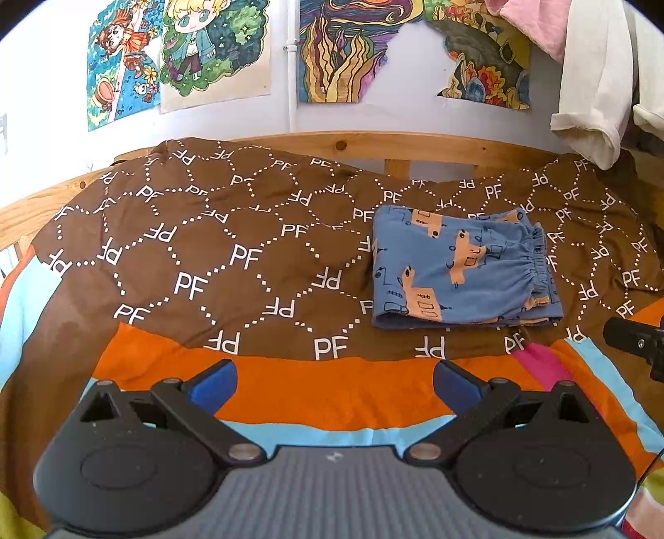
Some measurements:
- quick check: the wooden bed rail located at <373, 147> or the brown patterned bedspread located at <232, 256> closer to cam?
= brown patterned bedspread
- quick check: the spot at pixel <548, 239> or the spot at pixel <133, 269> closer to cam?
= spot at pixel <133, 269>
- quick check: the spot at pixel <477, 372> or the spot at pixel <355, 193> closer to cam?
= spot at pixel <477, 372>
